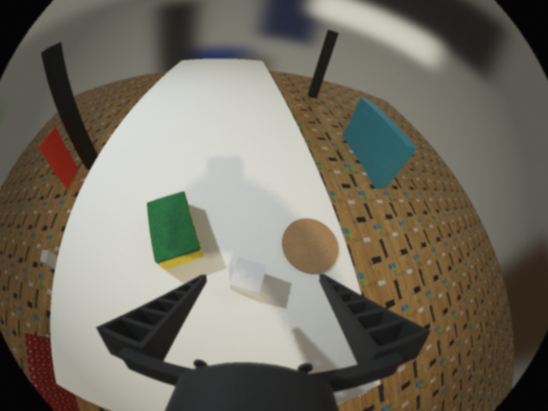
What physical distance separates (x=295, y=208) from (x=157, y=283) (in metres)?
0.248

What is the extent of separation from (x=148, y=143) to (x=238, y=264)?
1.178 feet

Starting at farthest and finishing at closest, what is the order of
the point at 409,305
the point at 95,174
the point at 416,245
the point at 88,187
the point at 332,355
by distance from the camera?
the point at 416,245 > the point at 409,305 > the point at 95,174 > the point at 88,187 > the point at 332,355

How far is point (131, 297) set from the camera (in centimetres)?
18.2

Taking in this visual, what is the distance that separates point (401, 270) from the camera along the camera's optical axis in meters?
1.218

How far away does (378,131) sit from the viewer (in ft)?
5.146

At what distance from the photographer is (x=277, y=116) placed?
1.635 feet

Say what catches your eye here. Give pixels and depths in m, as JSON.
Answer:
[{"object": "sponge", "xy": [172, 231], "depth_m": 0.219}, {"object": "coaster", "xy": [309, 245], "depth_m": 0.278}]

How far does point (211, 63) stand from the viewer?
811 mm

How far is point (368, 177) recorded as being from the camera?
1.804m

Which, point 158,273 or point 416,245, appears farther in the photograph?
point 416,245

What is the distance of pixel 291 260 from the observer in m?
0.260

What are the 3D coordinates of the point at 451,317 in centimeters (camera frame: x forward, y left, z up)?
(97.9, -170.4, -108.0)

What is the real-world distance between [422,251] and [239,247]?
6.212ft

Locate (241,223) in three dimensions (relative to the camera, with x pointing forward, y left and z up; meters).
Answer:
(0.284, 0.050, -0.028)

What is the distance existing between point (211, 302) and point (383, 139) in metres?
1.898

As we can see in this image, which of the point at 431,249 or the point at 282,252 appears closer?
the point at 282,252

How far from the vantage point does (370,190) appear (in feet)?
5.522
